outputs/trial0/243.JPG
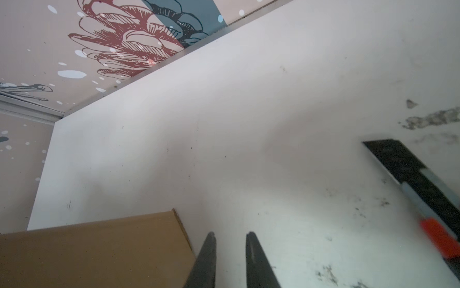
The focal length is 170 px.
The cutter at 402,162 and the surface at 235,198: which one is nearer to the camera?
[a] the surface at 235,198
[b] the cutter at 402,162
b

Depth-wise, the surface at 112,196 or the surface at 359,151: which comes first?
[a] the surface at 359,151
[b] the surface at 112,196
a

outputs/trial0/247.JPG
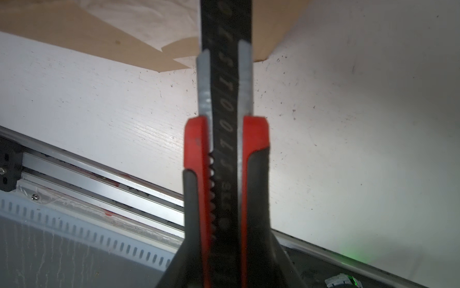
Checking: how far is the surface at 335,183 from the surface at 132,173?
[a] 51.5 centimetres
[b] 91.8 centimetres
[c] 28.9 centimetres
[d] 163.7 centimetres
c

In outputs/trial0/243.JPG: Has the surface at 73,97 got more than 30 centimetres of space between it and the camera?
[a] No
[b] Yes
b

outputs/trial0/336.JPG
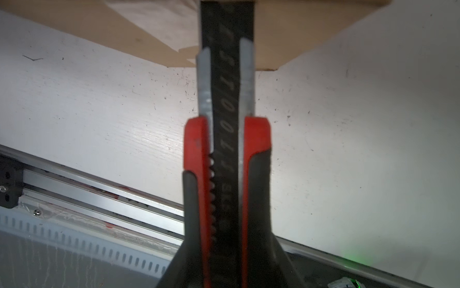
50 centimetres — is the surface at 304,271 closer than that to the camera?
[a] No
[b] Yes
b

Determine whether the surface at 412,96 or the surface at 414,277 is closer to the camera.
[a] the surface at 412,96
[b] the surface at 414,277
a

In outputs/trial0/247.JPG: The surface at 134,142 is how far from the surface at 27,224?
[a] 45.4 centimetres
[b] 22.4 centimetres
b

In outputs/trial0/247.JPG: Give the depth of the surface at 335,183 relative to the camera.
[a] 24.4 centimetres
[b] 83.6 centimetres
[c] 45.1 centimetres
a

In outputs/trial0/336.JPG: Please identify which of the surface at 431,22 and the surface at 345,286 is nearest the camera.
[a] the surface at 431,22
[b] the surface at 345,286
a

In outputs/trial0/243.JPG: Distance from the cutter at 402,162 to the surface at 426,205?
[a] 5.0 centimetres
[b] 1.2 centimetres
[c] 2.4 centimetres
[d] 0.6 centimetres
c

